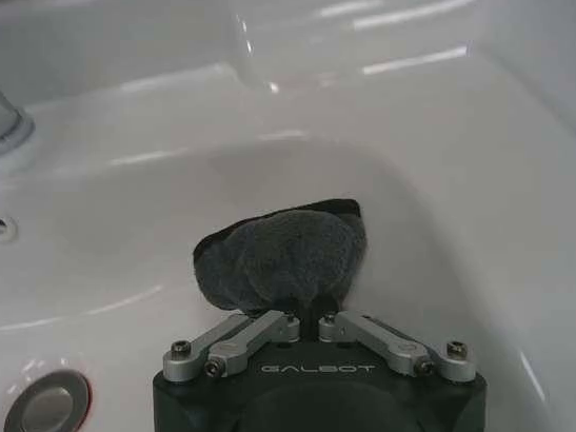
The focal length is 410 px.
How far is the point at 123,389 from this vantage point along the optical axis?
0.30 meters

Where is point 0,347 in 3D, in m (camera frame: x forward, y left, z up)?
(0.319, 0.226, -0.103)

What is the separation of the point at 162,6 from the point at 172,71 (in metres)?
0.04

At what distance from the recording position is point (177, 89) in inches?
11.85

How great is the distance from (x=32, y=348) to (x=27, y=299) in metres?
0.04

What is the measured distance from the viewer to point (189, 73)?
12.20 inches

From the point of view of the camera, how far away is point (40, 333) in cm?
32.0

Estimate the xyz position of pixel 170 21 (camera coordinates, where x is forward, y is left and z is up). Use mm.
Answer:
(286, 83, 137)

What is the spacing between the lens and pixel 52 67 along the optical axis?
0.29m

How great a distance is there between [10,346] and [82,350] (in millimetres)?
60

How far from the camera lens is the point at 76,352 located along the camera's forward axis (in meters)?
0.32

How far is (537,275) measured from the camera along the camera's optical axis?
0.576ft

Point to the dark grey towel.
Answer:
(282,260)

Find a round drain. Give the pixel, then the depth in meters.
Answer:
(46,410), 0.297 meters

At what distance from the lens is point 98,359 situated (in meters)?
0.31

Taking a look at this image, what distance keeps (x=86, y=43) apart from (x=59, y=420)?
0.881 feet
